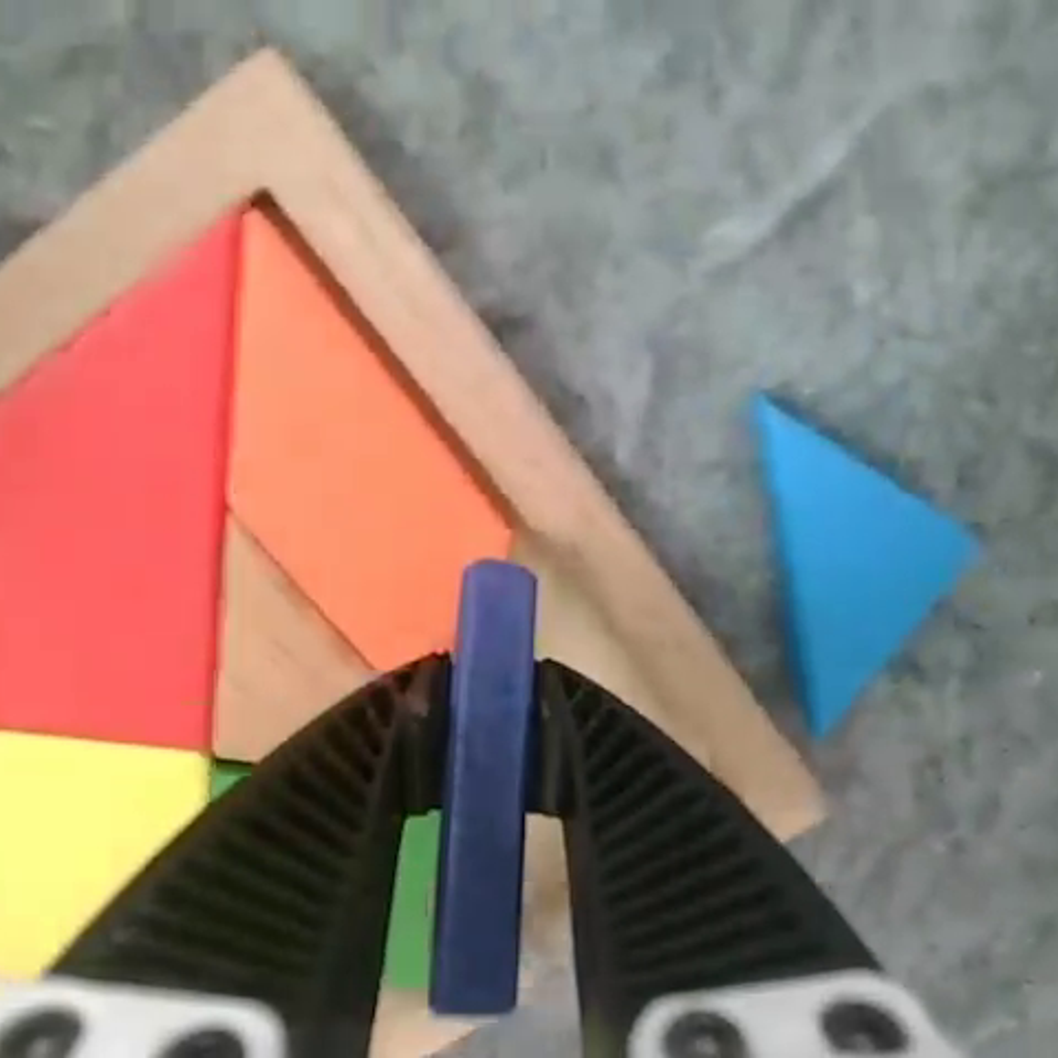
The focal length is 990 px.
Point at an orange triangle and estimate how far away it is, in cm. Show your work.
Pixel: (336, 444)
Opposite edges: (236, 518), (409, 382)
Apparent size = √((409 - 236)² + (518 - 382)²) = 220 px
True size ≈ 2.9 cm
Depth = focal length · true size / apparent size = 990 · 2.9 / 220 = 13.1 cm
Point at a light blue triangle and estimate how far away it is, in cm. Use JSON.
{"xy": [847, 549], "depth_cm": 13.1}
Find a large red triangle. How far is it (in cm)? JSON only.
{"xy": [49, 574], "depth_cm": 13.0}
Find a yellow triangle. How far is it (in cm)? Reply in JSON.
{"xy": [7, 838], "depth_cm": 13.9}
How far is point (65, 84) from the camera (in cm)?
11.9
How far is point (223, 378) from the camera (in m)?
0.124
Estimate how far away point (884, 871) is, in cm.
15.9
